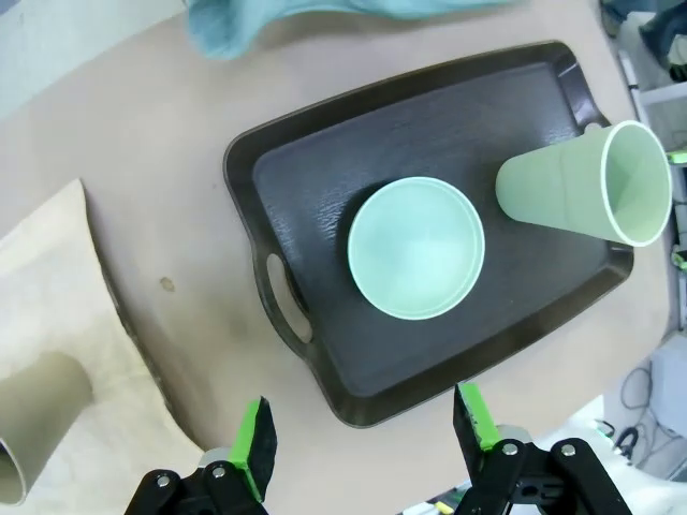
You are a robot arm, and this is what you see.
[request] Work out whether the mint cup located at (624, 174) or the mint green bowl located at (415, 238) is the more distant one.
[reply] the mint green bowl
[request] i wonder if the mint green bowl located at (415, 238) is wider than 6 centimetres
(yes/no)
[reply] yes
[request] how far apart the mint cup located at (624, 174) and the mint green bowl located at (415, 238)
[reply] 186 millimetres
